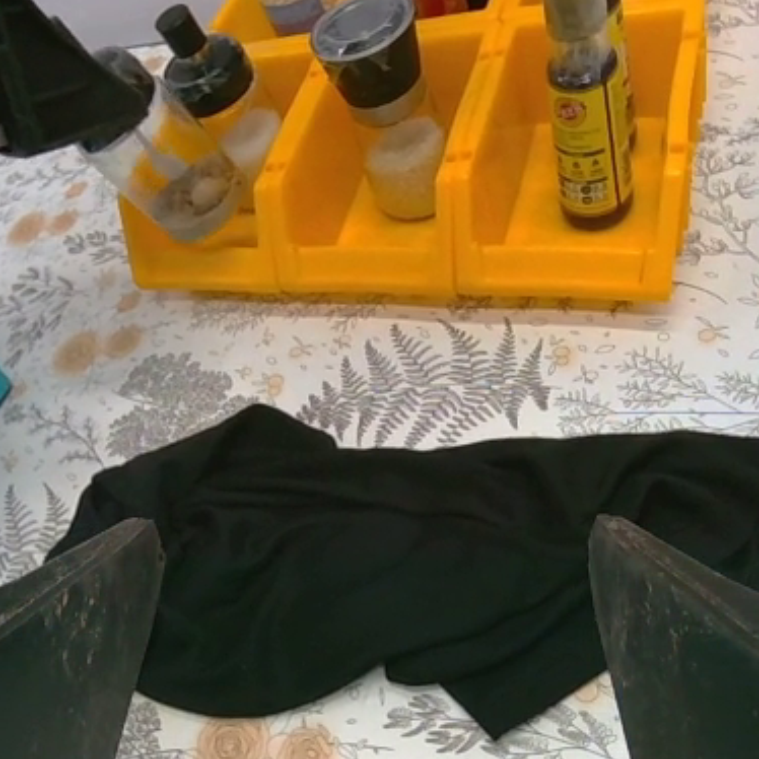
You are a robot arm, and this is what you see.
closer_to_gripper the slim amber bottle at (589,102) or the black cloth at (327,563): the black cloth
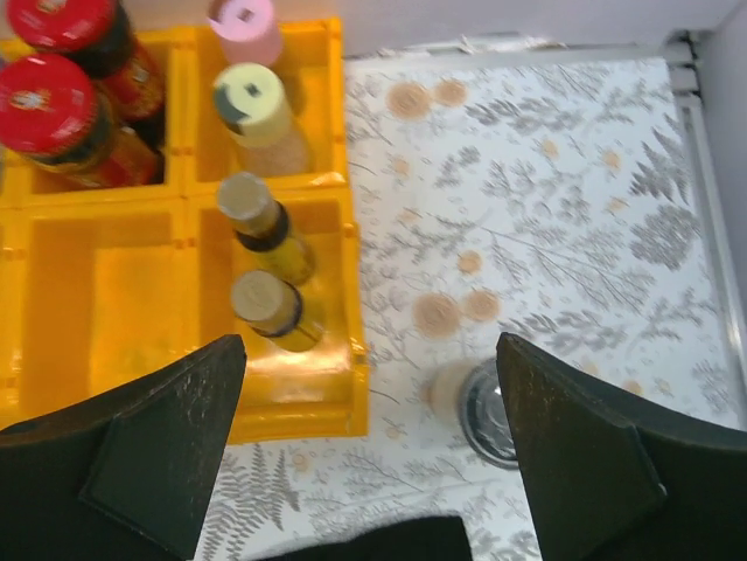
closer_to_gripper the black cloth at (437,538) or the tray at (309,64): the black cloth
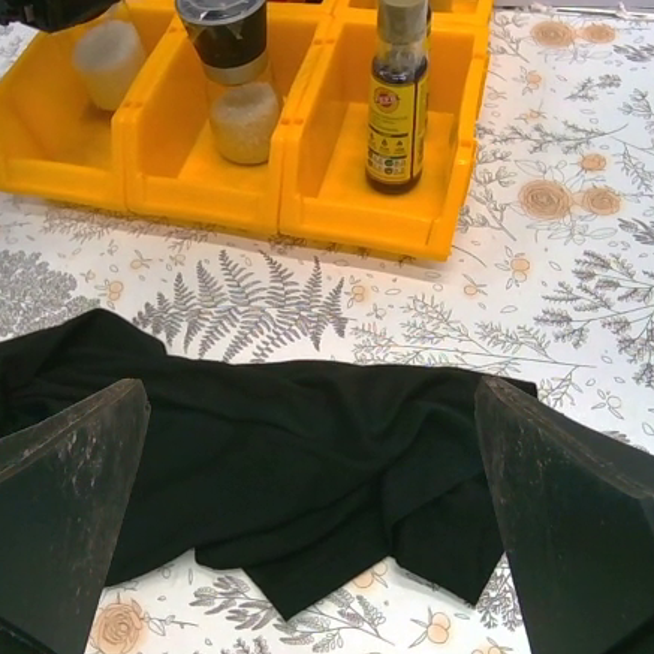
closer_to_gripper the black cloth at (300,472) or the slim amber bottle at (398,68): the black cloth
